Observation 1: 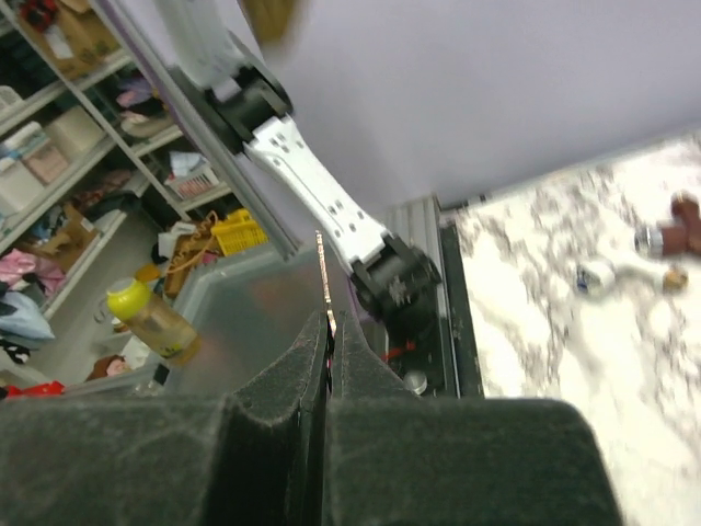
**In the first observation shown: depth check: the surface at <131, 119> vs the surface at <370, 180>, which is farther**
The surface at <131, 119>

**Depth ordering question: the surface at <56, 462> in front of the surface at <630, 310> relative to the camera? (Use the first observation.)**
Yes

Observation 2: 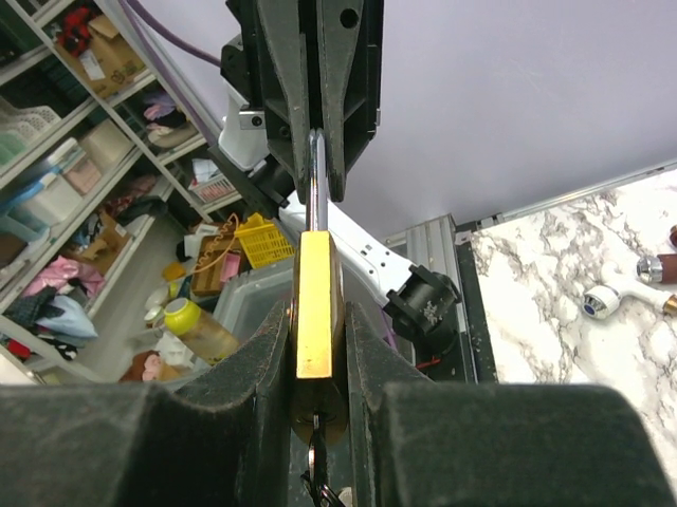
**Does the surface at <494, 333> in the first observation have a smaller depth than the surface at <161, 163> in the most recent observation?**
Yes

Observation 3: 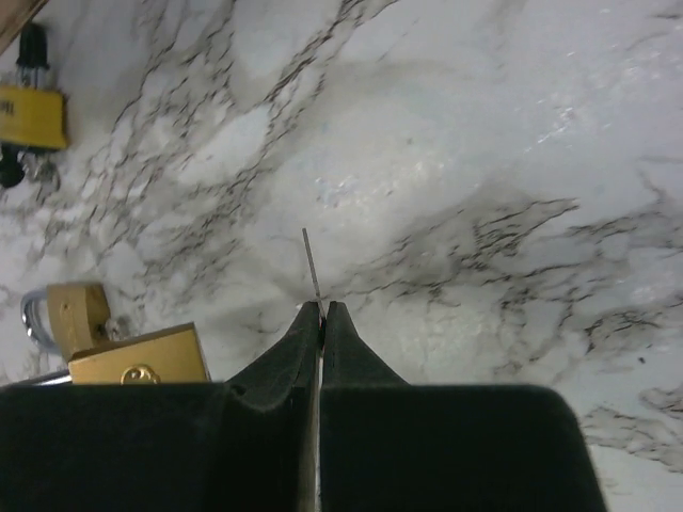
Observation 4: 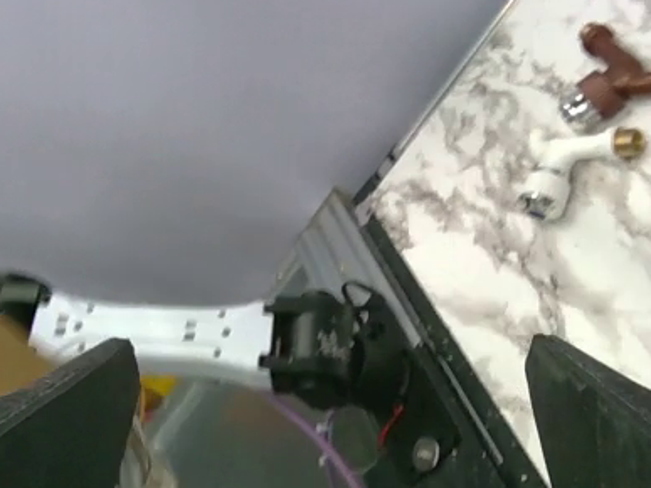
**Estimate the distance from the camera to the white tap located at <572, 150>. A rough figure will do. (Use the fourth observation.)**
0.53 metres

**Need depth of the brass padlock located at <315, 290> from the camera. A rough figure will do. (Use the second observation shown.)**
0.11 metres

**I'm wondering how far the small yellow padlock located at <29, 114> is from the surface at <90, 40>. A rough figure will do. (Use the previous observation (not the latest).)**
0.06 metres

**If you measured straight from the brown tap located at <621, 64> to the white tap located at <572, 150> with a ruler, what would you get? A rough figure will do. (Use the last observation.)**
0.08 metres

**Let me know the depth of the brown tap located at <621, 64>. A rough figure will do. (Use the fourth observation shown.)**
0.52 metres

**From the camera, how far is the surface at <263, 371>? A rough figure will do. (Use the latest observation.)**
0.53 metres

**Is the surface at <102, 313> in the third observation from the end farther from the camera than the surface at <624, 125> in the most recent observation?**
Yes

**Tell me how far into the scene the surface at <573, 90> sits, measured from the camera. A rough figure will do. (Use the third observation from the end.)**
0.64 metres

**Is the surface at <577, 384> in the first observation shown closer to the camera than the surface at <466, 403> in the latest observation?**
Yes

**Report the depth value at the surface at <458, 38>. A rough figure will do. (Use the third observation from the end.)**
0.60 metres

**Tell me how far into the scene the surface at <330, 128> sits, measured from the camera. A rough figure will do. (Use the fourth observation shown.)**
0.79 metres

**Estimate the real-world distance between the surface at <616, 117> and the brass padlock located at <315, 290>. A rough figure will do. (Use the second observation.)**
0.74 metres

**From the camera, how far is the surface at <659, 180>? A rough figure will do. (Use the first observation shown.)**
0.57 metres

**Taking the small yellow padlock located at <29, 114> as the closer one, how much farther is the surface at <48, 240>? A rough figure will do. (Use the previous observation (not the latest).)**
0.06 metres

